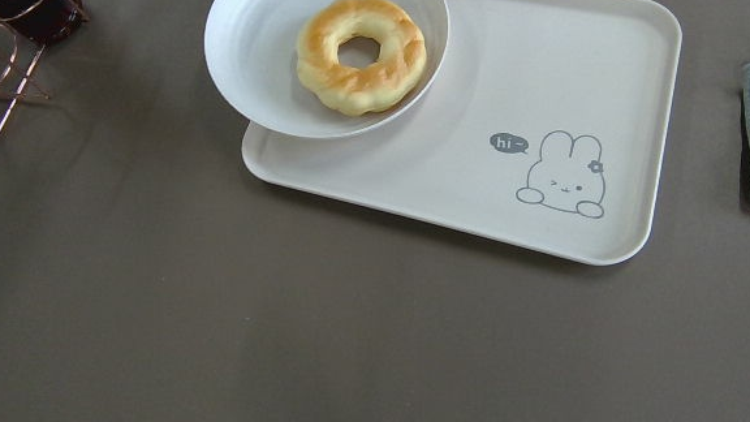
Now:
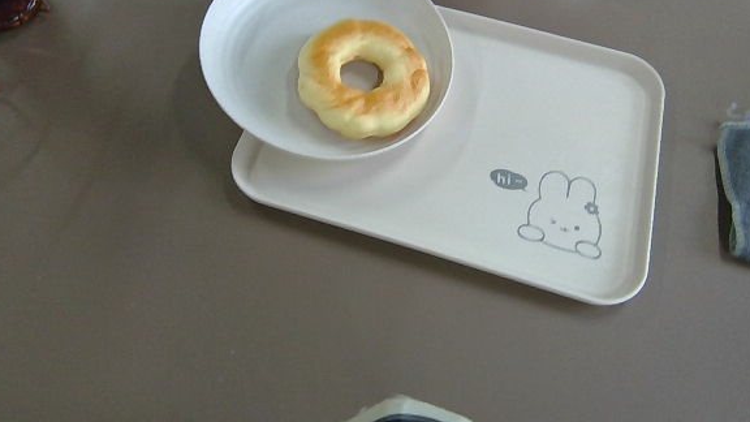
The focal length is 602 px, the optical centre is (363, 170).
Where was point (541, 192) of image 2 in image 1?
[542, 153]
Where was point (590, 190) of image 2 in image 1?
[595, 148]
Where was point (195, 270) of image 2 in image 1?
[215, 248]
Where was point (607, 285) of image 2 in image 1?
[608, 245]
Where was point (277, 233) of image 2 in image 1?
[286, 211]
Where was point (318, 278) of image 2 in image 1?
[322, 250]
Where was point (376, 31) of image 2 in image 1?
[370, 8]
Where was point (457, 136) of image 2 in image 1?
[458, 102]
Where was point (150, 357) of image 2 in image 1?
[178, 327]
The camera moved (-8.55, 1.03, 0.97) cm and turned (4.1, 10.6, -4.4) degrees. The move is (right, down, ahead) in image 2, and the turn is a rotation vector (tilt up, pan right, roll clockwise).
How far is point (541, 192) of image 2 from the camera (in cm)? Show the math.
In image 1: (542, 153)
Lens distortion: small
Without the rotation = (542, 153) rotated by (-4.1, -10.6, 4.4) degrees = (425, 205)
Shift in x = 425 - 541 = -116 px
Pixels from centre = 425 - 363 = 62 px
Depth = (focal length * move right - pixels from centre * move ahead) / shift = (602 * (-8.55) - 62 * 0.97) / (-116) = (-5147.1 - 60.14) / (-116) = -5207.24 / (-116) = 44.9 cm
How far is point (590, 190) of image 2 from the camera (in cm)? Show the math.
In image 1: (595, 148)
Lens distortion: small
Without the rotation = (595, 148) rotated by (-4.1, -10.6, 4.4) degrees = (474, 204)
Shift in x = 474 - 590 = -116 px
Pixels from centre = 474 - 363 = 111 px
Depth = (focal length * move right - pixels from centre * move ahead) / shift = (602 * (-8.55) - 111 * 0.97) / (-116) = (-5147.1 - 107.67) / (-116) = -5254.77 / (-116) = 45.3 cm
